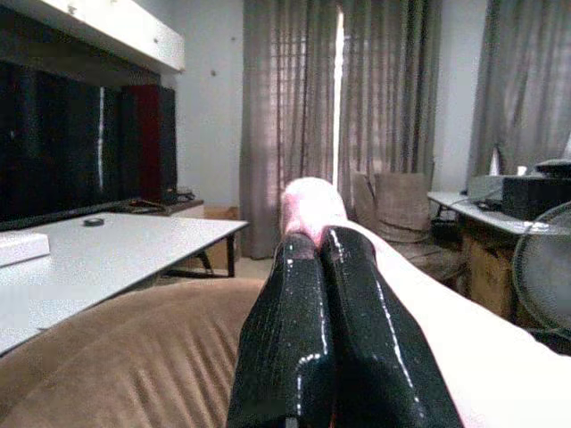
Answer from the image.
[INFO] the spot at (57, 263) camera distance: 90 cm
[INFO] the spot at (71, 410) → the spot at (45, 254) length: 64 cm
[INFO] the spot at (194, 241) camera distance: 113 cm
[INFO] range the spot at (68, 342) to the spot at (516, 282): 128 cm
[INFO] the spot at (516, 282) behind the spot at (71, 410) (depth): 73 cm
